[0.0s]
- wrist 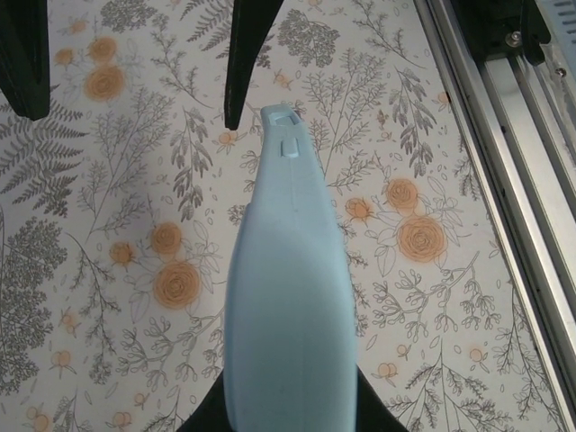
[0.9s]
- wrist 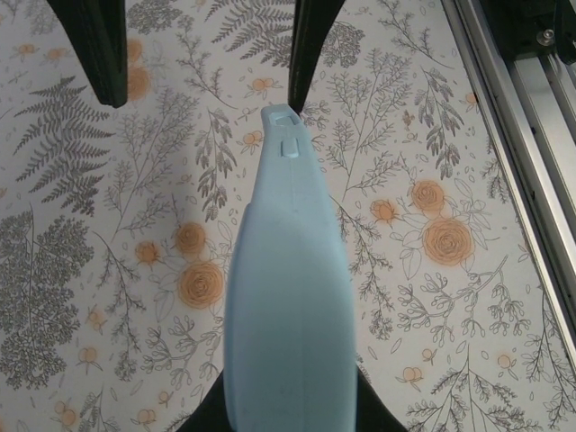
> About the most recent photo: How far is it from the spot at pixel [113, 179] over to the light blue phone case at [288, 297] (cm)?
33.8 cm or so.
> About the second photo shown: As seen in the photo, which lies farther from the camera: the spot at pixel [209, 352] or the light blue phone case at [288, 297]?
That would be the spot at pixel [209, 352].
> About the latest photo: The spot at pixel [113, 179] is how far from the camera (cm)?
The camera is 35.5 cm from the spot at pixel [113, 179].
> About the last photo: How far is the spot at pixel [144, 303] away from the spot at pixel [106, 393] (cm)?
Around 7.3 cm.
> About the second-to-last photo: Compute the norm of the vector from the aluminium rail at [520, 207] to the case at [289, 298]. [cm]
approx 32.3 cm
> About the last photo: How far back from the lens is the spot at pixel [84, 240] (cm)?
The spot at pixel [84, 240] sits about 34.0 cm away.
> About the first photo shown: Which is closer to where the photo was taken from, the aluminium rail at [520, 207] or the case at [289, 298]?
The case sits closer.
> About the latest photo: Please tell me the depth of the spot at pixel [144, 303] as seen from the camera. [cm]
Maybe 32.0 cm.
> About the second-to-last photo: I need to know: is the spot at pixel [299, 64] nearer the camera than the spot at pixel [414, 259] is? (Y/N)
N
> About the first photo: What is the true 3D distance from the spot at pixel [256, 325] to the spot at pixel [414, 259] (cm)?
Just about 27.5 cm.
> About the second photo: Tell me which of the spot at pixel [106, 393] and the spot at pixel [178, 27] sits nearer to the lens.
Should be the spot at pixel [106, 393].
